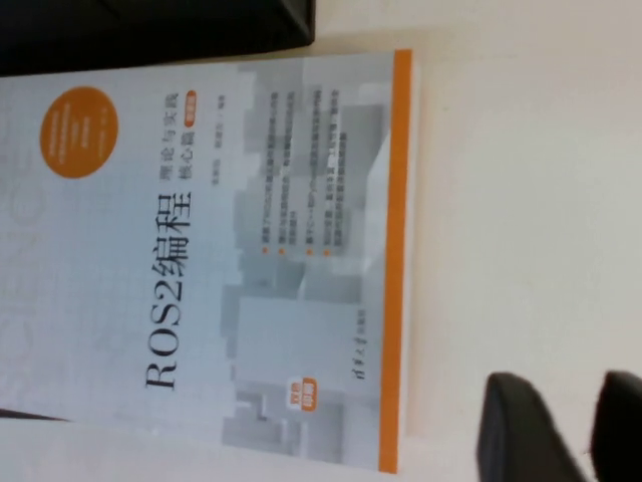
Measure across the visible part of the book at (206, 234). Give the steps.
Actual span ≈ 14.7 cm
Edges: (206, 64), (206, 440)
Span in pixels = 440 − 64 = 376 px
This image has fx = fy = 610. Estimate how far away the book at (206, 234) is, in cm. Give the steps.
Distance from the camera = focal length × actual span ÷ span in pixels = 610 × 14.7 ÷ 376 = 23.8 cm
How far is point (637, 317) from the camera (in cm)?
21.9
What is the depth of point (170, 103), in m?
0.245
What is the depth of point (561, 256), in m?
0.228
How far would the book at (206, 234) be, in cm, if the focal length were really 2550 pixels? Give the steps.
Distance from the camera = focal length × actual span ÷ span in pixels = 2550 × 14.7 ÷ 376 = 99.7 cm
